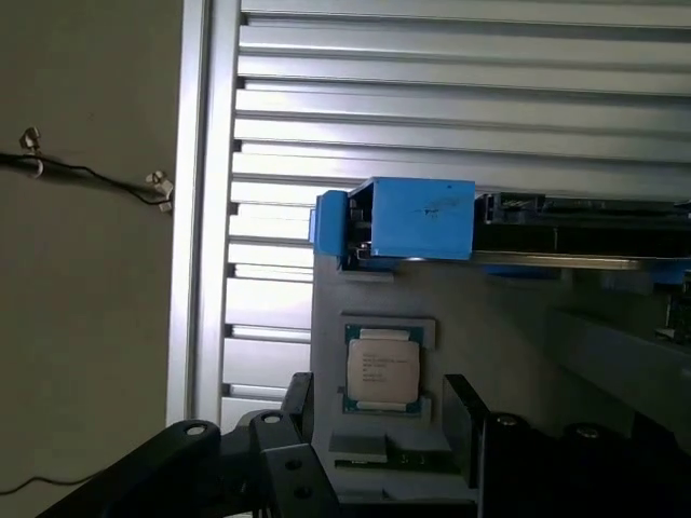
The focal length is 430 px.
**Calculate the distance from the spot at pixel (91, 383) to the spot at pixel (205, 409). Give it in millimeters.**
1085 millimeters

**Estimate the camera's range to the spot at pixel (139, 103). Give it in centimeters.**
111.1 centimeters

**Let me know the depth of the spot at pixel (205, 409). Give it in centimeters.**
27.4 centimeters

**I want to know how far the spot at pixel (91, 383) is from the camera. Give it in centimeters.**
114.7 centimeters

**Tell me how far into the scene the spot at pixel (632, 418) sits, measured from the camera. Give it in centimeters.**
25.0 centimeters

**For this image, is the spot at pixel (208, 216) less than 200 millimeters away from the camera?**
no

